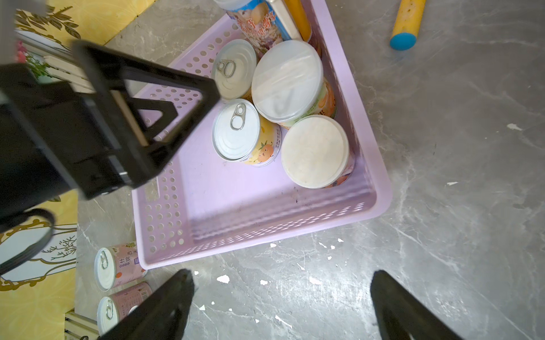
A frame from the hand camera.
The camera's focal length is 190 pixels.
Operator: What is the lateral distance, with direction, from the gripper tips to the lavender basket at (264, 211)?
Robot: 2.0 centimetres to the left.
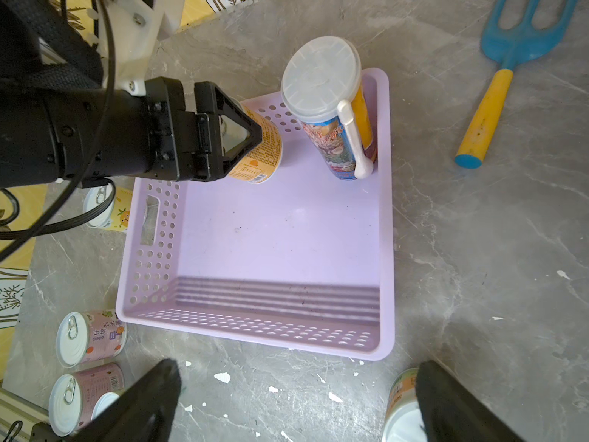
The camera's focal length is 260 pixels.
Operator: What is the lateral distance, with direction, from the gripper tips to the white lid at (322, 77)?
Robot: 2.3 centimetres to the right.
